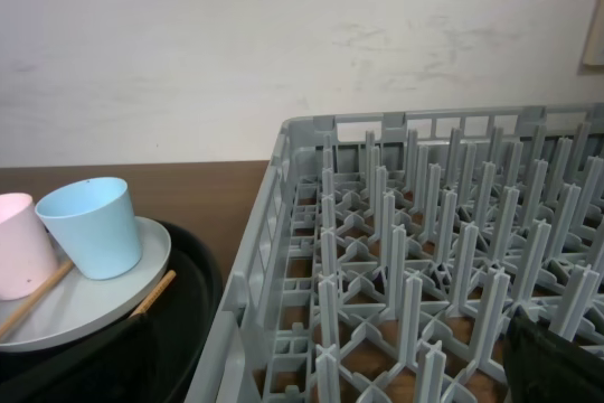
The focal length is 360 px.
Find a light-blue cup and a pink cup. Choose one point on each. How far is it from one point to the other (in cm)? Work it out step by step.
Light-blue cup: pixel (79, 214), depth ~ 31.8 cm
Pink cup: pixel (15, 258), depth ~ 32.8 cm
Offset in the image plane ~ 7.7 cm
Depth offset = 32.8 - 31.8 = 1.0 cm
Total distance = sqrt(offset in the image plane**2 + depth offset**2) = sqrt(7.7**2 + 1.0**2) = 7.8 cm
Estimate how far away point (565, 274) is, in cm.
31.8
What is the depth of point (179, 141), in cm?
63.0
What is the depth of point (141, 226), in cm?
41.8
